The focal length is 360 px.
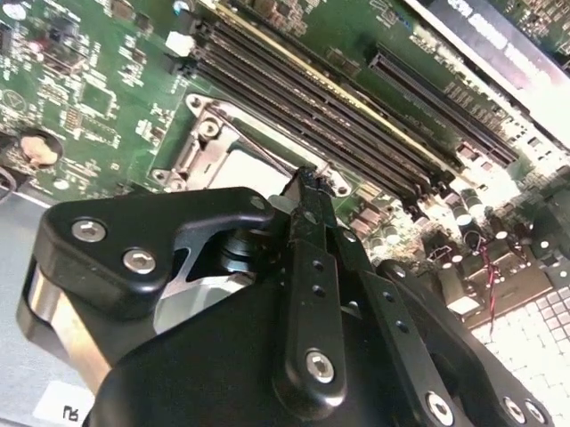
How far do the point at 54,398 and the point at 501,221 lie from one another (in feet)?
0.854

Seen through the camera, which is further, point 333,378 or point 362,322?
point 362,322

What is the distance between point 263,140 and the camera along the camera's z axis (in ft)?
0.619

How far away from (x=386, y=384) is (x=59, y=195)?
23.9cm

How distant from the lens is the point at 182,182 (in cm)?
20.6

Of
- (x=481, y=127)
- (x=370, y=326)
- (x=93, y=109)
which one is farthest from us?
(x=93, y=109)

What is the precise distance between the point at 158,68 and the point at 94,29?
3.2 cm

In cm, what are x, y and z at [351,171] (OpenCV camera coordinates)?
(3.8, -2.3, 19.7)

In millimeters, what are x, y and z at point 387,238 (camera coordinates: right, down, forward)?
(64, 17, 217)

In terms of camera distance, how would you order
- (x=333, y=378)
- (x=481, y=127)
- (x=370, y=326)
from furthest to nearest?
(x=481, y=127) → (x=370, y=326) → (x=333, y=378)

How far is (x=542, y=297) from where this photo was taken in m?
0.192

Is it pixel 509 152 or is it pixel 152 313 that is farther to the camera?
pixel 509 152

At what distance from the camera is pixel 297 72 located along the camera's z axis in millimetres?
162

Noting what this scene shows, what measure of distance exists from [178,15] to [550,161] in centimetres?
19.3

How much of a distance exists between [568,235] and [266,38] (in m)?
0.182

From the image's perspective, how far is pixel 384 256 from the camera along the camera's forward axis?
0.778 feet

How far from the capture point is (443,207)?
7.27 inches

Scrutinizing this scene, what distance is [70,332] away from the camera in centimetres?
6.8

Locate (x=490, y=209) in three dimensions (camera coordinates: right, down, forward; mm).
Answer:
(120, -1, 204)

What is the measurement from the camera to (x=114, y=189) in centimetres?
22.5

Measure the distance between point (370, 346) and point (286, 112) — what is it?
0.128 metres

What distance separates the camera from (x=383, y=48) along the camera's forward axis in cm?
15.4
